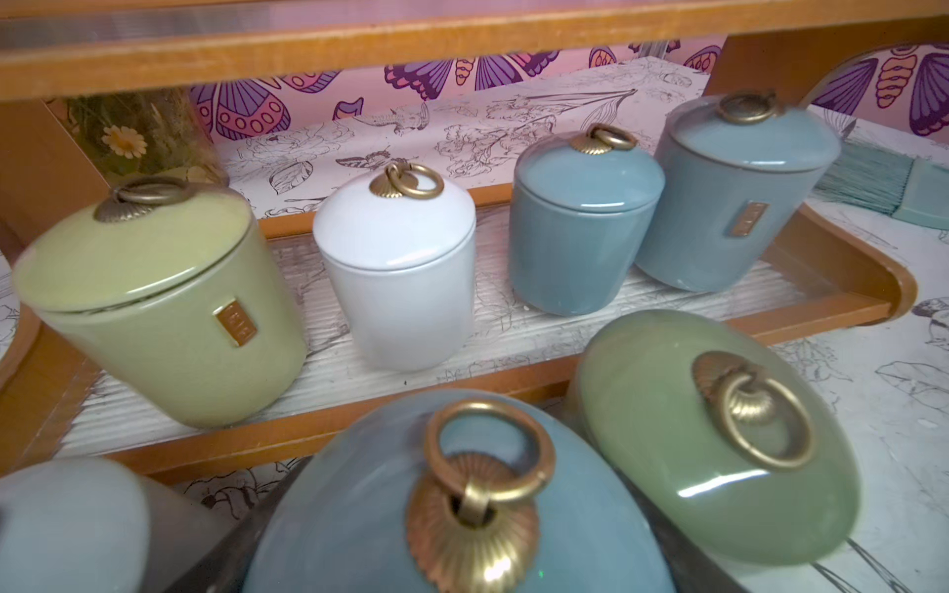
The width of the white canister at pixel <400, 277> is 7 cm.
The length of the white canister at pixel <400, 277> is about 10 cm.
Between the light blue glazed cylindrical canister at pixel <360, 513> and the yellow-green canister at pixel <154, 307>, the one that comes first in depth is the light blue glazed cylindrical canister.
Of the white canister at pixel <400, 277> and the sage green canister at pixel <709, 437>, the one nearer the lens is the sage green canister.
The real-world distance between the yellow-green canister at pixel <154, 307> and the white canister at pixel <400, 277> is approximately 8 cm.
